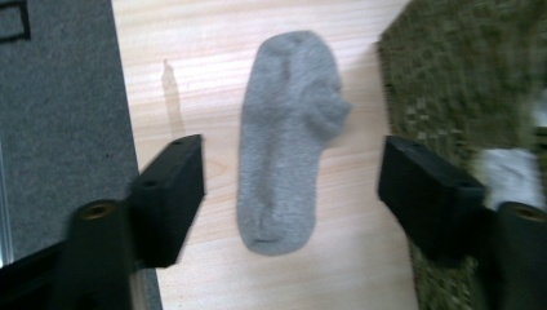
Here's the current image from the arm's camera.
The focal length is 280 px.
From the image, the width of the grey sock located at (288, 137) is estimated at 6.0 centimetres.
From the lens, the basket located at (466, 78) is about 12.6 centimetres away.
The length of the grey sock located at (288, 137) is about 15.8 centimetres.
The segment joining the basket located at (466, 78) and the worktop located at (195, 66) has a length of 16.2 centimetres.
